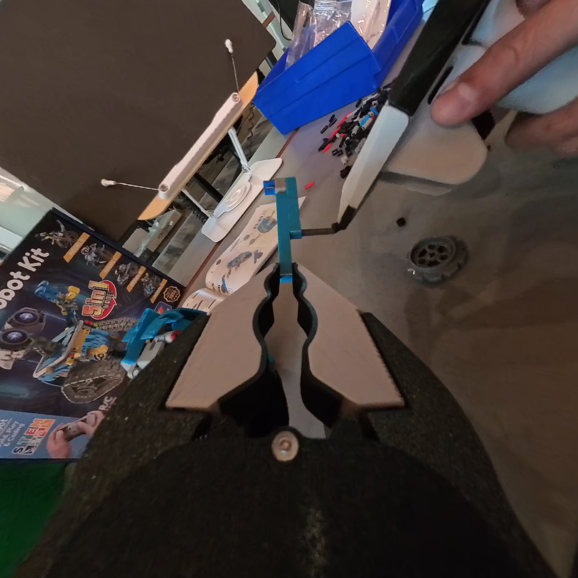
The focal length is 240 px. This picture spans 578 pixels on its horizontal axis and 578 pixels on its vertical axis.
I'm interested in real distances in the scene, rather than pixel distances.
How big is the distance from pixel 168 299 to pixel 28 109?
1.095ft

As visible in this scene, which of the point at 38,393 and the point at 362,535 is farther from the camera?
the point at 38,393

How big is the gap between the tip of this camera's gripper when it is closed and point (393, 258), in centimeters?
11.2

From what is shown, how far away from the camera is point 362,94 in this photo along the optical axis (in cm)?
41.2

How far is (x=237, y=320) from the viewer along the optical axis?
9.1cm

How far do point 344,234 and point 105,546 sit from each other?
0.885 feet

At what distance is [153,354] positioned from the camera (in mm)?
155

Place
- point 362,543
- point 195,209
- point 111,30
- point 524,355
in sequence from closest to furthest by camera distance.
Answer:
point 362,543 < point 524,355 < point 111,30 < point 195,209

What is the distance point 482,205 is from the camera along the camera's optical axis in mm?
188

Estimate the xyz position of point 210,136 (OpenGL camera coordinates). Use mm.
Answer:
(-128, 249, -396)

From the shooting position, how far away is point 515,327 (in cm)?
13.9

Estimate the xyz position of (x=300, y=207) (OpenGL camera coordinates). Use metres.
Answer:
(0.017, 0.121, -0.361)

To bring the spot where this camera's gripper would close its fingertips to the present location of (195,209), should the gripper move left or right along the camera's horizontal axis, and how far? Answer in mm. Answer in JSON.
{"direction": "left", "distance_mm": 698}

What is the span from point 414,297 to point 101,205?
46.6 centimetres

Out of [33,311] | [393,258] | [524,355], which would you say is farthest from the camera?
[33,311]

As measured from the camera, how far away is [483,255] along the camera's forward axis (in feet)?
0.556

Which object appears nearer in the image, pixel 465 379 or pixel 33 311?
pixel 465 379

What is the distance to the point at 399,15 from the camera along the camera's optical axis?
36.2 cm

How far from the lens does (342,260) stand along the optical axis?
252 mm

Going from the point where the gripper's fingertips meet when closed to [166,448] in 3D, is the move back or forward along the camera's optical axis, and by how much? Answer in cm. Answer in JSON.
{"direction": "back", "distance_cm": 9.8}

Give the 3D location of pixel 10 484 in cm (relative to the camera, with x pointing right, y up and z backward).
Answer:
(-37.9, -26.6, -33.0)

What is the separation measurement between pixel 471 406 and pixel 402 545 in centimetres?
12.7

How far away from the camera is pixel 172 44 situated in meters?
0.377

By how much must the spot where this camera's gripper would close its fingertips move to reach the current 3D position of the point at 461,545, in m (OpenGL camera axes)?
(0.028, -0.056, 0.113)

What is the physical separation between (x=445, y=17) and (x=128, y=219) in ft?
1.466

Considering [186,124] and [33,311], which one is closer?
[33,311]

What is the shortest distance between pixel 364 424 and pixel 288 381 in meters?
0.165
